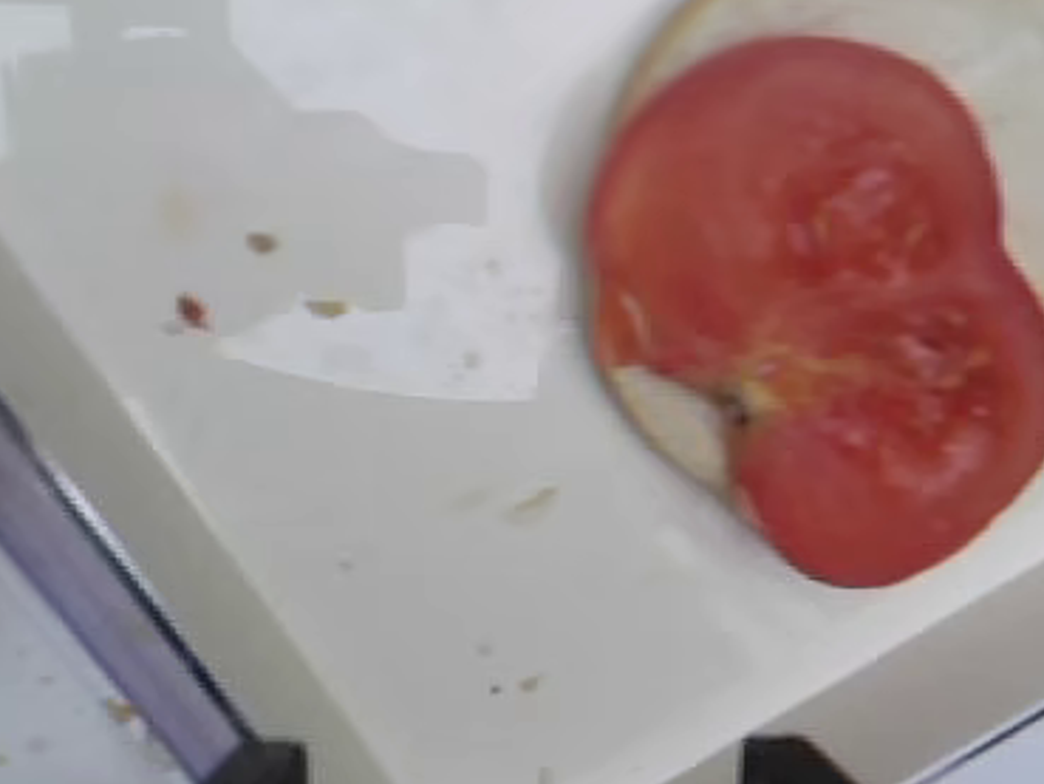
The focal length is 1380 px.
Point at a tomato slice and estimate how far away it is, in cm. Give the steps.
Position in the image: (802, 261)
Endpoints: (653, 99), (1023, 488)
Size in pixels = √((1023 - 653)² + (488 - 99)²) = 537 px
True size ≈ 8.8 cm
Depth = focal length · true size / size in pixels = 1380 · 8.8 / 537 = 22.6 cm
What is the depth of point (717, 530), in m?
0.247
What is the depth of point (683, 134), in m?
0.202
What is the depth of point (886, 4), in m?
0.205
